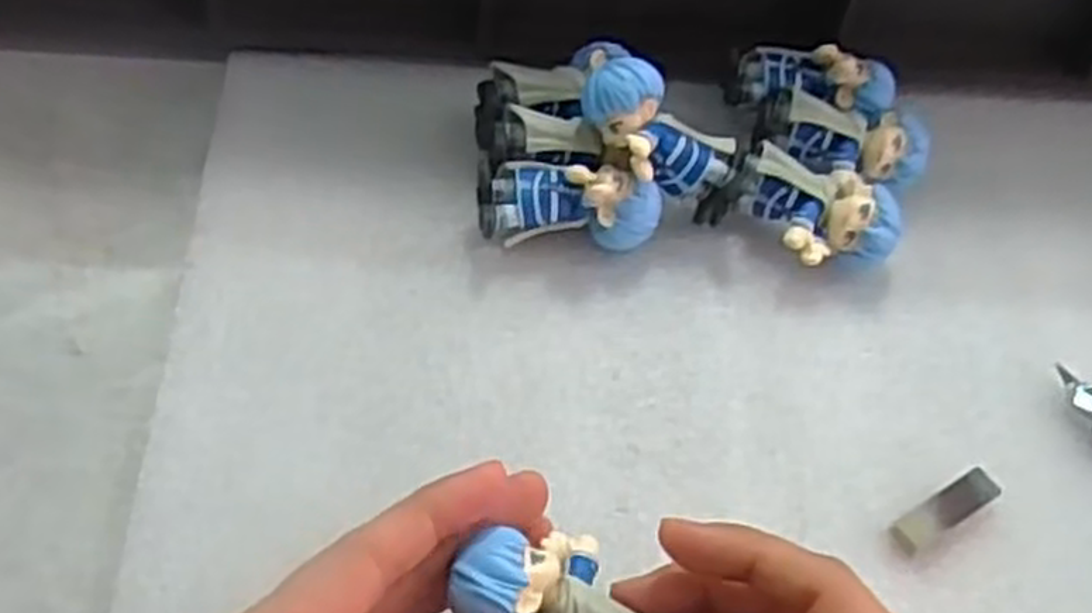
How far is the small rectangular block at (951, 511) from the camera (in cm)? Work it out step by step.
Endpoints: (896, 546), (990, 476)
Physical size ~ 3.6 cm
Size in pixels = sqrt((990 - 896)**2 + (546 - 476)**2) = 117 px
Focal length ~ 1090 px
Depth = focal length * physical size / size in pixels = 1090 * 3.6 / 117 = 33.5 cm
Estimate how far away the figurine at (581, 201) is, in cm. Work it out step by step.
Endpoints: (477, 200), (662, 211)
Physical size ~ 6.4 cm
Size in pixels = sqrt((662 - 477)**2 + (211 - 200)**2) = 185 px
Depth = focal length * physical size / size in pixels = 1090 * 6.4 / 185 = 37.7 cm
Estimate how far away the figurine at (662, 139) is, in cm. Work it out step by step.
Endpoints: (589, 59), (722, 185)
Physical size ~ 6.2 cm
Size in pixels = sqrt((722 - 589)**2 + (185 - 59)**2) = 183 px
Depth = focal length * physical size / size in pixels = 1090 * 6.2 / 183 = 36.9 cm
